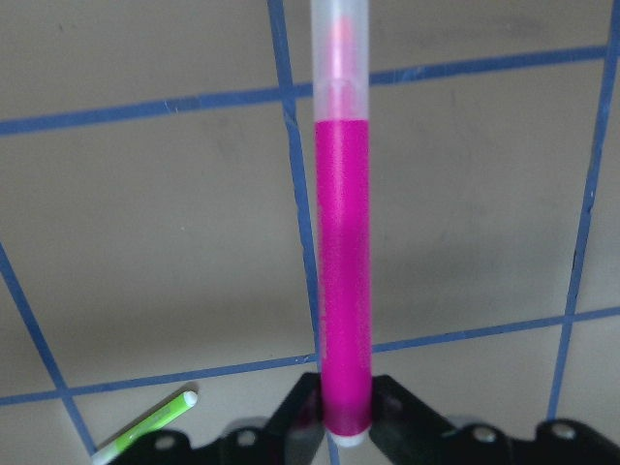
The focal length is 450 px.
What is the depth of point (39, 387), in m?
0.409
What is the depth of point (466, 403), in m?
0.465
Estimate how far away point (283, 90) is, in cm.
31.8
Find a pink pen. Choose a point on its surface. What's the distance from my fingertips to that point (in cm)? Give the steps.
Where the fingertips would meet: at (345, 394), depth ≈ 16.0 cm
Pink pen: at (339, 19), depth ≈ 12.1 cm
Ahead = object depth - fingertip depth = 12.1 - 16.0 = -3.9 cm
Right of the fingertips ≈ -0.4 cm
Down from the fingertips ≈ -11.5 cm
Total distance = sqrt(ahead^2 + right^2 + down^2) = sqrt((-3.9)^2 + (-0.4)^2 + (-11.5)^2) = 12.1 cm
